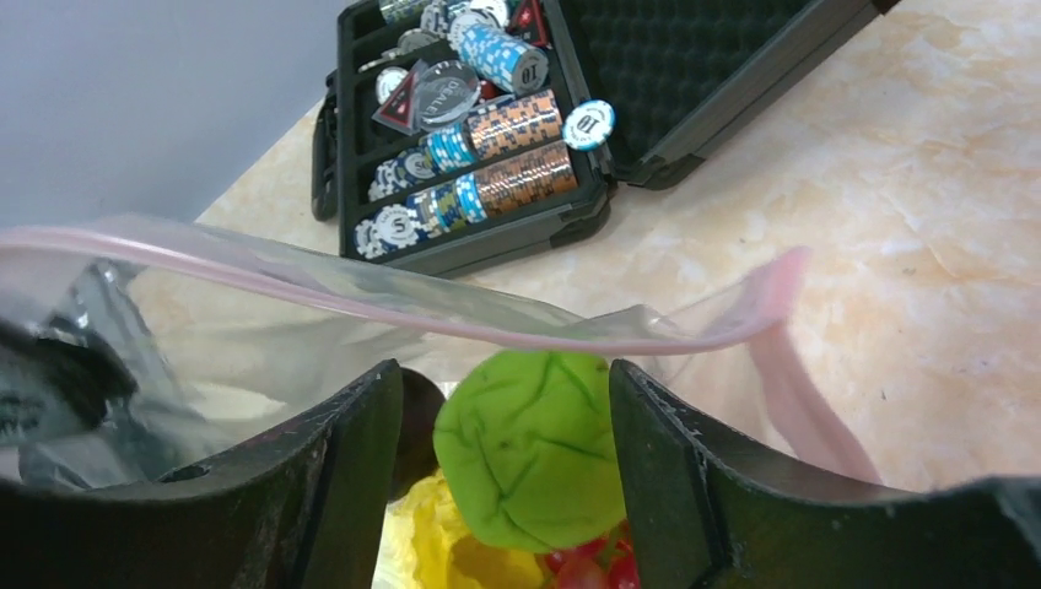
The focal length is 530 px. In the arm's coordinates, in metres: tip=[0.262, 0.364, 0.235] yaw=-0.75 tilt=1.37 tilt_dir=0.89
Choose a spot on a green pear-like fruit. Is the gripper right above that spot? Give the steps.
Green pear-like fruit: pixel (528, 454)
Where the gripper would land: (523, 389)
Gap right in the image ≈ 0.000 m
Gap up in the image ≈ -0.019 m
Image right, in the arm's axes = (cos(yaw), sin(yaw)) = (cos(-0.75), sin(-0.75)) = (0.732, -0.682)
Image up, in the arm's axes = (-sin(yaw), cos(yaw)) = (0.682, 0.732)
Move = gap right · image right + gap up · image up = 0.000 · (0.732, -0.682) + (-0.019) · (0.682, 0.732) = (-0.013, -0.014) m
Target = tip + move = (0.262, 0.364) + (-0.013, -0.014) = (0.249, 0.350) m
Length of the move = √((-0.013)² + (-0.014)²) = 0.019 m
Lined up (within 0.02 m)? 0.019 < 0.02, so yes
